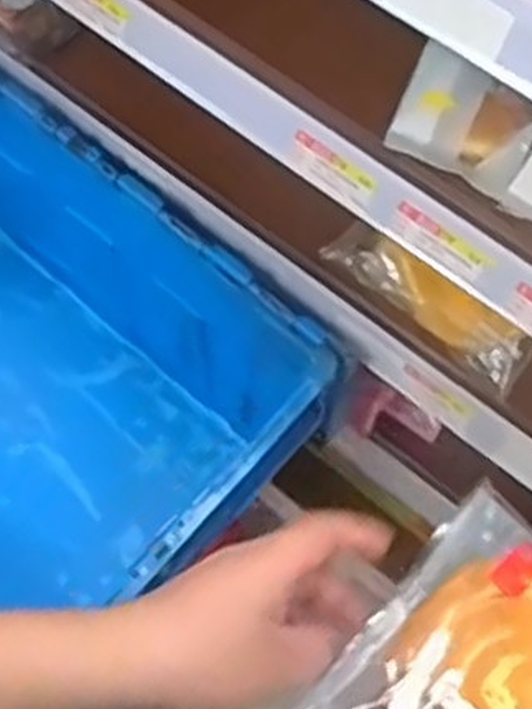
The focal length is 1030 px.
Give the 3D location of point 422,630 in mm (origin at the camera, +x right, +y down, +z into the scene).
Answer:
(77, 134, 525)

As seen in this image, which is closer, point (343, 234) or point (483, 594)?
point (483, 594)

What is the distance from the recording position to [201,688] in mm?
507

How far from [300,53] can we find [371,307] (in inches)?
8.19

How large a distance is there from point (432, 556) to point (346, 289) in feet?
1.038

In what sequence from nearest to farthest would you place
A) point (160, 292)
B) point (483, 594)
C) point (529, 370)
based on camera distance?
point (483, 594) → point (529, 370) → point (160, 292)

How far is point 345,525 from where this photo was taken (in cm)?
56.3

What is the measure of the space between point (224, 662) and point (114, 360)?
0.679 metres

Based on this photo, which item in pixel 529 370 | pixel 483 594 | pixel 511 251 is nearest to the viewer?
pixel 483 594

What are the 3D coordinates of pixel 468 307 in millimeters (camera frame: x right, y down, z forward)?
(153, -36, 775)

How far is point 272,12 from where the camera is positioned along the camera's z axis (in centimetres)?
75.4

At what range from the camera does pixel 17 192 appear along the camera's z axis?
3.854ft

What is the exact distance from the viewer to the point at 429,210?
0.624m

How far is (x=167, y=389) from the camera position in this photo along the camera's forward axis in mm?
1108

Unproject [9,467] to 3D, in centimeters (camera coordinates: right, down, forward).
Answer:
(-27.2, 11.7, 112.4)

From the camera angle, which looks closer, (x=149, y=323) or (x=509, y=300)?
(x=509, y=300)

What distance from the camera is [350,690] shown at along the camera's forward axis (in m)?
0.530

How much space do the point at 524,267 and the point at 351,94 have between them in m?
0.246

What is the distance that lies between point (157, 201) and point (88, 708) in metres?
0.479

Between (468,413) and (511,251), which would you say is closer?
(511,251)

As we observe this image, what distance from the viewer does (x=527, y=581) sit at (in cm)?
53.7

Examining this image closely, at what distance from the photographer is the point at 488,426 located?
0.827 metres

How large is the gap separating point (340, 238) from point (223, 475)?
8.07 inches
